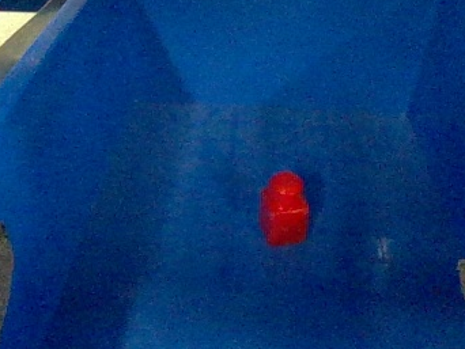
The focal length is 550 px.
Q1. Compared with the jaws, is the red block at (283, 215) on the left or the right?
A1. Right

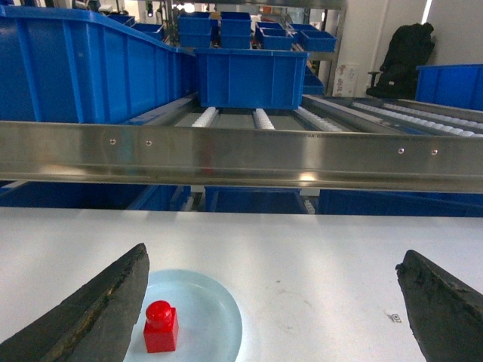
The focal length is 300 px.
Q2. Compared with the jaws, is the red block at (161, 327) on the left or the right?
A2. Left

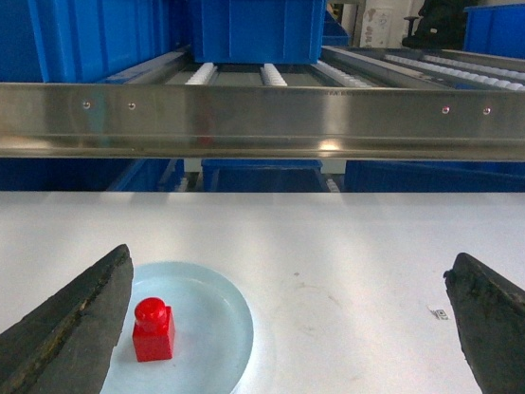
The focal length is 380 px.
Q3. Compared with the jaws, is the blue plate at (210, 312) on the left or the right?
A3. Left

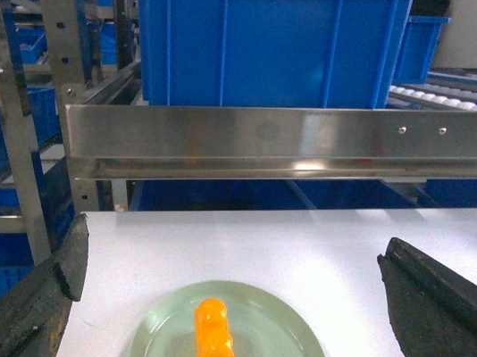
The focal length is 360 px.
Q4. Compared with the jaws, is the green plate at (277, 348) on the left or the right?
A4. Right

